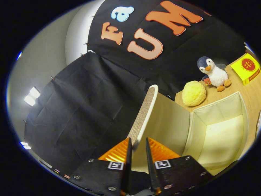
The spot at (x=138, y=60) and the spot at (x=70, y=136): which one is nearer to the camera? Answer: spot at (x=70, y=136)
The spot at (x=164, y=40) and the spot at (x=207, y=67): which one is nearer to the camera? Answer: spot at (x=207, y=67)
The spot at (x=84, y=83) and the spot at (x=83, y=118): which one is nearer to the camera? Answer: spot at (x=83, y=118)
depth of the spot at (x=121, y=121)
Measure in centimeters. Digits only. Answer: 76.5
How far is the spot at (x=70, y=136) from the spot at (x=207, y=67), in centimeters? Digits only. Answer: 104.1
